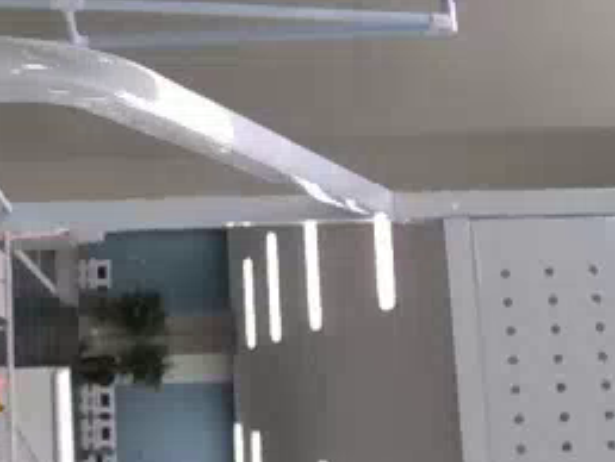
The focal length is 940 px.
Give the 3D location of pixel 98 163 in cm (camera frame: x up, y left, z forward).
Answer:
(11.8, 36.1, 159.7)

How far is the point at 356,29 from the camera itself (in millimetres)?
1419

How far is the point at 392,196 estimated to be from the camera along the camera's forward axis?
0.55m

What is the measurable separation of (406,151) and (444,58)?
6.76 inches

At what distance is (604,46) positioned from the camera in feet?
5.59

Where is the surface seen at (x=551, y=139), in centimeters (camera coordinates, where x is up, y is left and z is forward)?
(15.7, -40.9, 171.8)

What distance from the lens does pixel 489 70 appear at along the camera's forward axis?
1.67 m

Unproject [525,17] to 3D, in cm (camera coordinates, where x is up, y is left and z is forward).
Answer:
(36.1, -36.0, 169.2)

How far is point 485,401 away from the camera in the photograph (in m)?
0.54

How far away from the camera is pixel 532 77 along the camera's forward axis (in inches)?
65.93

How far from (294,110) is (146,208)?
1.10 metres

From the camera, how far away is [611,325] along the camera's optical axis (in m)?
0.56

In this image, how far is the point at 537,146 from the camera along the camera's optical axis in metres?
1.76

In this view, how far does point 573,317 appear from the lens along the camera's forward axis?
1.815 ft
